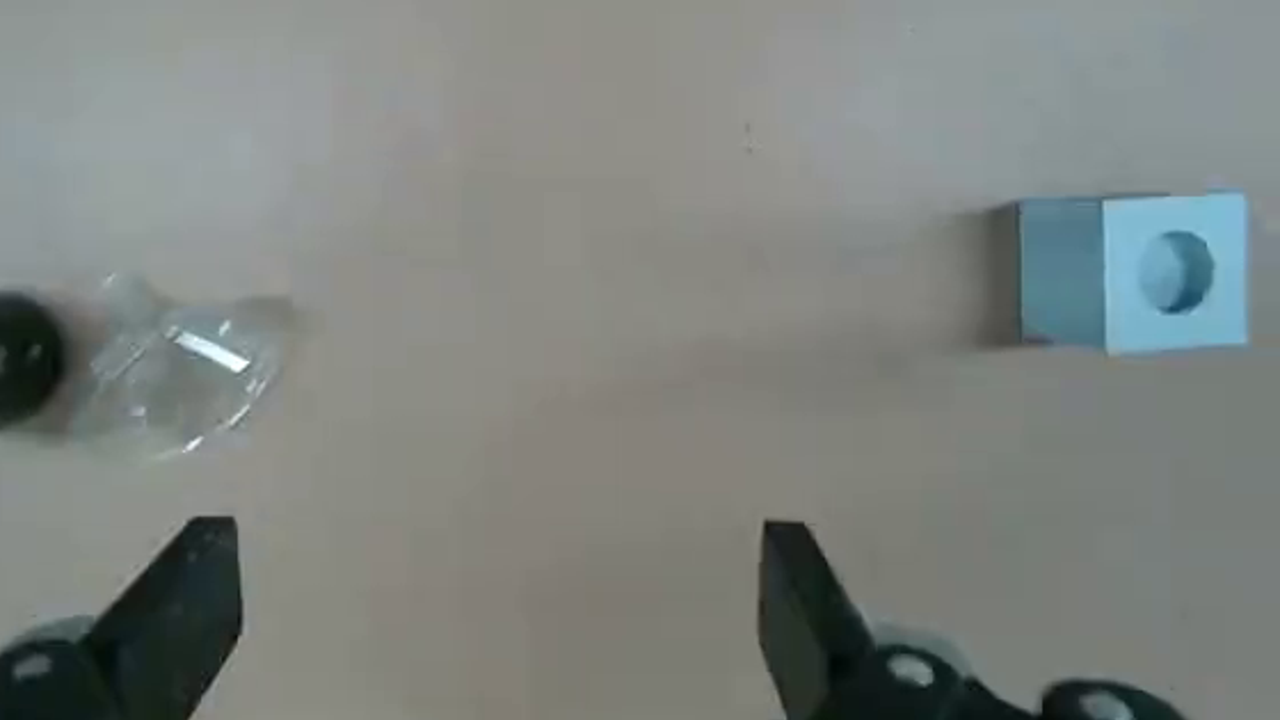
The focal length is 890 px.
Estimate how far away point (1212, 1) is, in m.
0.590
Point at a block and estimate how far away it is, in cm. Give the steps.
Location: (1130, 273)
Opposite edges: (1131, 198), (1137, 351)
Size in pixels = sqrt((1137 - 1131)**2 + (351 - 198)**2) = 153 px
Actual size ~ 9.0 cm
Depth = focal length * actual size / size in pixels = 890 * 9.0 / 153 = 52.4 cm
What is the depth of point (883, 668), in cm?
9.5
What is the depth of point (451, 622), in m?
0.582
